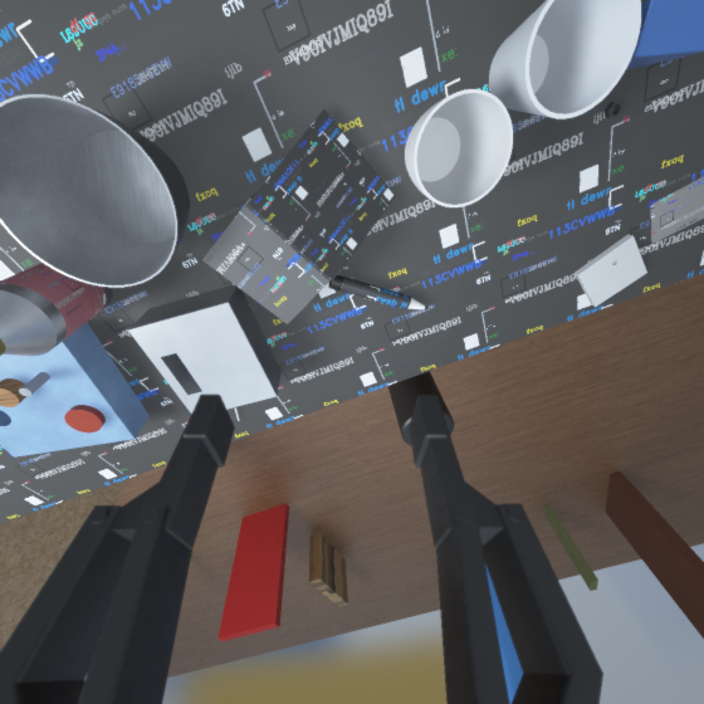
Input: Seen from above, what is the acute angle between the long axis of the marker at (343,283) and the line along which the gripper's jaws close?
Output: approx. 18°
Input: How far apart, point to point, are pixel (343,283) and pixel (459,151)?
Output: approx. 0.180 m
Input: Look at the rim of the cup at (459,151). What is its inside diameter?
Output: approx. 0.076 m
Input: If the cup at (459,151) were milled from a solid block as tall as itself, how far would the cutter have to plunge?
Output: approx. 0.080 m
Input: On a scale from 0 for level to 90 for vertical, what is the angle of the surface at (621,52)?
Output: approx. 81°
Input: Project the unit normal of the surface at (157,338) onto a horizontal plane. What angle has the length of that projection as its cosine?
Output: approx. 90°
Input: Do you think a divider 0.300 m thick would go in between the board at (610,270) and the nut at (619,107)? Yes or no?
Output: no
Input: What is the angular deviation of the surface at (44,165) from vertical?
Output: approx. 13°
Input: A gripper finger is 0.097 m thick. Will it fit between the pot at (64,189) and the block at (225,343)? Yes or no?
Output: no
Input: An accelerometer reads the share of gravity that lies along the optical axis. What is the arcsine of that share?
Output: approx. 56°
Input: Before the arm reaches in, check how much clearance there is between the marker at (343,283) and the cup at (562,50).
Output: approx. 0.204 m
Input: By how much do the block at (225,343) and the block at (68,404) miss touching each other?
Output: approx. 0.082 m
